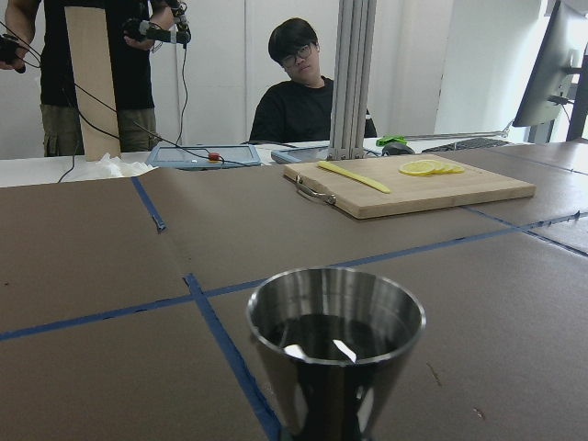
<question>Point x=52, y=378 vs point x=537, y=271: is the first one nearer the camera? (yes/no)</question>
<answer>yes</answer>
